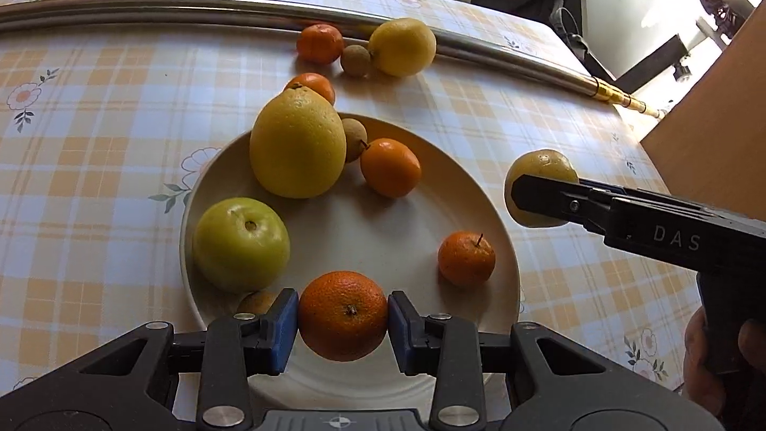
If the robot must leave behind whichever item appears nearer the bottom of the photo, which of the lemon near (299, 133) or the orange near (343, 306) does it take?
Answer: the lemon
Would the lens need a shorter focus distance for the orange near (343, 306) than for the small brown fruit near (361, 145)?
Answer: yes
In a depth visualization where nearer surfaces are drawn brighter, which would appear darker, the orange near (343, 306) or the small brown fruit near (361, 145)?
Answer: the small brown fruit
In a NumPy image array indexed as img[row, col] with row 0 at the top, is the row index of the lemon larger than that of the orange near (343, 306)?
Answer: no
